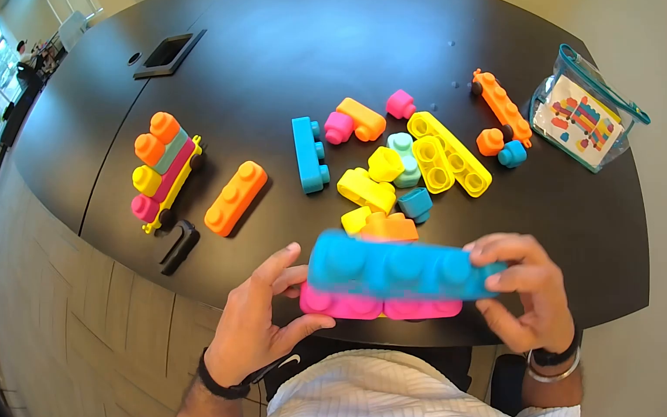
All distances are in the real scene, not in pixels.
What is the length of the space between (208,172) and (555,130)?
75.2cm

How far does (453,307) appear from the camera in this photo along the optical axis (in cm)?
25.6

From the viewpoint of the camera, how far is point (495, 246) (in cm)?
19.3

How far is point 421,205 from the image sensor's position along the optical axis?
15.28 inches

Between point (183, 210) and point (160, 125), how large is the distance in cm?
17.1

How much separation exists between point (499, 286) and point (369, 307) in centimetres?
13.1

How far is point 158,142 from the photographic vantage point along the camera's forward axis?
1.203ft

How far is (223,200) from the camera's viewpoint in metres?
0.408

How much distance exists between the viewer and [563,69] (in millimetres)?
345

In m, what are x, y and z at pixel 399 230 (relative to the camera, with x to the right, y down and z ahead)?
(0.090, 0.031, 0.361)

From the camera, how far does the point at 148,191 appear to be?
15.38 inches

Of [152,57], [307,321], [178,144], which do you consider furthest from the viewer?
[152,57]

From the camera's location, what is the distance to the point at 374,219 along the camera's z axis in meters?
0.359

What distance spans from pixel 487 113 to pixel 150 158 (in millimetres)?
658

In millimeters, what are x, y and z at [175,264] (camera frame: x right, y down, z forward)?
(-284, 102, 412)

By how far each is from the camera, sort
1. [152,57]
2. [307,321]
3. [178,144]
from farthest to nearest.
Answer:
[152,57]
[178,144]
[307,321]

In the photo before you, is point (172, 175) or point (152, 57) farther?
point (152, 57)

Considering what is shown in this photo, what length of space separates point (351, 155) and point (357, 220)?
0.492ft

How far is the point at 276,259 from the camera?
23.0 centimetres

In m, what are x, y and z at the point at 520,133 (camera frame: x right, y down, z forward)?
(0.373, -0.148, 0.425)

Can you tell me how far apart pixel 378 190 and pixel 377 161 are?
0.151 feet
